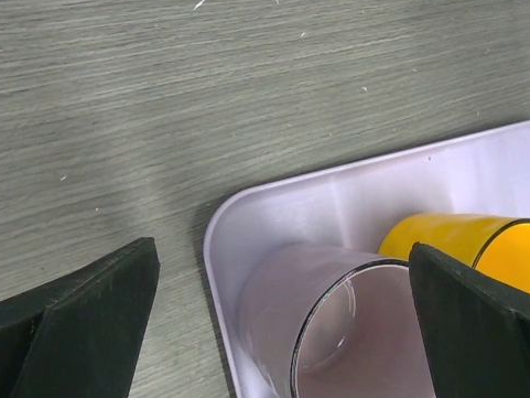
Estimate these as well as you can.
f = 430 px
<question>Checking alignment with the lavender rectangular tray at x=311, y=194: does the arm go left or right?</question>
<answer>Looks like right.</answer>
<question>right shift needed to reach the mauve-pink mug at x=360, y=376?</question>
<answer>Yes.</answer>
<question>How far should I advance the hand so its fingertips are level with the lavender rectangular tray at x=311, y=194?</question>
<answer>Looks like 9.2 cm.</answer>
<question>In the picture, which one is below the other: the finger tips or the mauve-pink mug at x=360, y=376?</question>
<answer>In the picture, the mauve-pink mug at x=360, y=376 is below the finger tips.</answer>
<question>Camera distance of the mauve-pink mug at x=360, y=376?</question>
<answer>Estimated at 24.2 cm.</answer>
